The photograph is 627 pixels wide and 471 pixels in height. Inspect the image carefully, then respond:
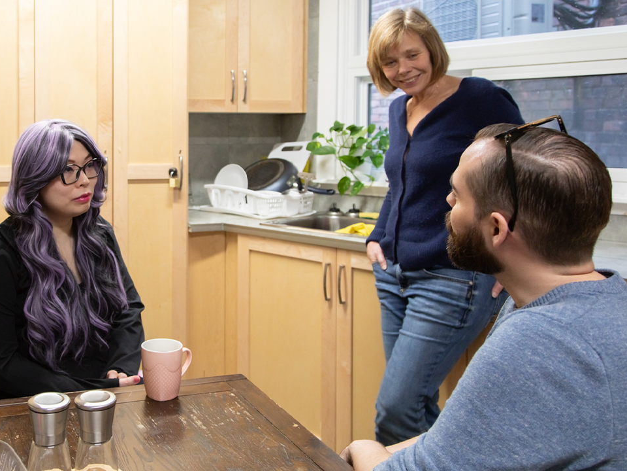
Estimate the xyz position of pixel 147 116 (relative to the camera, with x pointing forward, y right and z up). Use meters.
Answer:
(2.68, -0.64, 0.45)

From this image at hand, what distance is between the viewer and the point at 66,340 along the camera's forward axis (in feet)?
5.17

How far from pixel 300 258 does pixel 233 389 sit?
53.2 inches

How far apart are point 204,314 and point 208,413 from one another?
1799 mm

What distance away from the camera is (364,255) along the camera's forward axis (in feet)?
7.73

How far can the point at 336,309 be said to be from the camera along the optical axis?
8.17 feet

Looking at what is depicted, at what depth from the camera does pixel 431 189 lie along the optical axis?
190 centimetres

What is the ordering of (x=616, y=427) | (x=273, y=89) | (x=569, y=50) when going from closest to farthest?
(x=616, y=427)
(x=569, y=50)
(x=273, y=89)

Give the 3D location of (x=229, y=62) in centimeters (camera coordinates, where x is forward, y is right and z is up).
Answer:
(307, -37, 75)

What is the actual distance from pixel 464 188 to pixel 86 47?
194cm

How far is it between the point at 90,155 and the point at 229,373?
1.50 metres

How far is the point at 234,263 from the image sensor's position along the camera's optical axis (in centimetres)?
291

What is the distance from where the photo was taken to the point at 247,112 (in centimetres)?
314

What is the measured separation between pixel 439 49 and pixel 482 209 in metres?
1.04

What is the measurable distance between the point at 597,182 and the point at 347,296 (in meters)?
1.59

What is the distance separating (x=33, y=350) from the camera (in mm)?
1556

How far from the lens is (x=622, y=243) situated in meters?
2.38

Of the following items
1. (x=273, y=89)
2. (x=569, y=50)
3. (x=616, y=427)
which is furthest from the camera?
(x=273, y=89)

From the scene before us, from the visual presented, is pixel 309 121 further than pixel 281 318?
Yes

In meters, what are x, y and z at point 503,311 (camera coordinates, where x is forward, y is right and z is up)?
(1.07, 0.28, -0.11)

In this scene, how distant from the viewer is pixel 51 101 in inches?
97.3

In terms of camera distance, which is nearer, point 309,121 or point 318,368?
point 318,368
